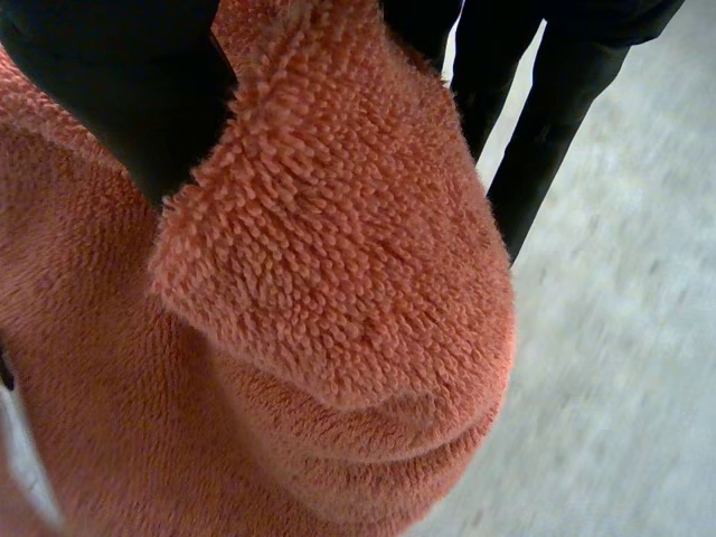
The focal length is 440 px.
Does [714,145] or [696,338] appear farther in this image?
[714,145]

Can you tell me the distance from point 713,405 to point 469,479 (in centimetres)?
33.1

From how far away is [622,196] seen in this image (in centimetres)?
65.8

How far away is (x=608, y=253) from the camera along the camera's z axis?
1.993 ft

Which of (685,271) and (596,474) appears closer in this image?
(596,474)

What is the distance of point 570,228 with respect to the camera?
2.025 ft

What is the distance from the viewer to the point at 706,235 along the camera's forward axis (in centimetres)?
65.2

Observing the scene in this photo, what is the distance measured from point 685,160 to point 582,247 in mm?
289

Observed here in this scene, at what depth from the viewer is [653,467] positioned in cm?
49.2

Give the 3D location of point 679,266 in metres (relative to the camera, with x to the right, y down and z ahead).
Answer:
(0.462, 0.003, 0.619)

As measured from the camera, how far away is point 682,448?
1.656 feet

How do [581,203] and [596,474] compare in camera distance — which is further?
[581,203]

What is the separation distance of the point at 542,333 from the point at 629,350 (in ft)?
0.380

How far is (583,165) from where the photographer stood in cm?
67.4

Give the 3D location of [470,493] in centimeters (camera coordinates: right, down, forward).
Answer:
(12.0, 23.6, 45.0)

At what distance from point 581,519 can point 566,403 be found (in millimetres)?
118

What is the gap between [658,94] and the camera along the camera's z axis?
772 mm

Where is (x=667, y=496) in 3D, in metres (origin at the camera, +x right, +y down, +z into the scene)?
(0.344, 0.254, 0.480)

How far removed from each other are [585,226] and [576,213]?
0.023 metres

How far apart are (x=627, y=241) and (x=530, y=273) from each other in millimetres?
169

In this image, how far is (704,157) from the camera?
2.373 ft
